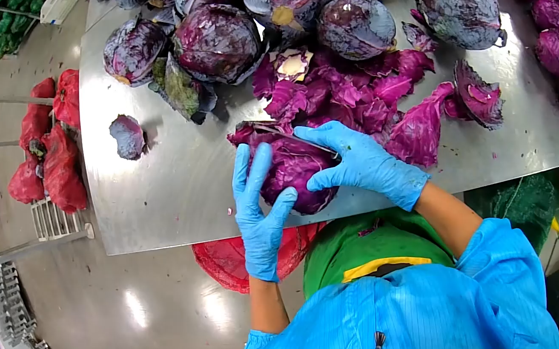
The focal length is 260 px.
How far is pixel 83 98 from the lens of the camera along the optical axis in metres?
0.614

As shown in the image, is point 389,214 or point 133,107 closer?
point 389,214

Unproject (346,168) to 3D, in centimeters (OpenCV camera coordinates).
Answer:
(8.5, -0.9, 32.5)

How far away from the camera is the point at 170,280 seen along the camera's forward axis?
5.083 ft

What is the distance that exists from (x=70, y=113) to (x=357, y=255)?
1.531 m

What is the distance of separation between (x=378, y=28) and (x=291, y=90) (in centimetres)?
18.3

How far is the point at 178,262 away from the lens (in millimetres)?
1476

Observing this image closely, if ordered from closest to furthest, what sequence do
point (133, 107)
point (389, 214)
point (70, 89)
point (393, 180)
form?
point (393, 180) → point (389, 214) → point (133, 107) → point (70, 89)

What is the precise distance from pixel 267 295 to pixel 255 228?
0.346 ft

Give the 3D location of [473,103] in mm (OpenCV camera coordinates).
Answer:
(346, -139, 364)

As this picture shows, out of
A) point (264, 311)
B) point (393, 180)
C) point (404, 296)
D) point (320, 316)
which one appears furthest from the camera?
point (264, 311)

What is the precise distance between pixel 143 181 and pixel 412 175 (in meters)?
0.553

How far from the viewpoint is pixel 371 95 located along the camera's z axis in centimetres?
40.7

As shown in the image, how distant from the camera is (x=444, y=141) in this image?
0.396 meters

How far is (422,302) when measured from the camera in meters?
0.193

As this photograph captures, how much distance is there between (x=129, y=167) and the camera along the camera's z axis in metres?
0.566

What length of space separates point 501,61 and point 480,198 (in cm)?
82.4

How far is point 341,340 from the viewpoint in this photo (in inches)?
7.65

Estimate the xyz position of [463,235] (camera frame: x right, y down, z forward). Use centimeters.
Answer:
(23.8, 7.2, 27.1)

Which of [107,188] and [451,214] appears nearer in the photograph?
[451,214]

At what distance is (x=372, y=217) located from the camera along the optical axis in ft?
1.648

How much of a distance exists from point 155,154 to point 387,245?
1.678 feet

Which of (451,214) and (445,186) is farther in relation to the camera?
(445,186)
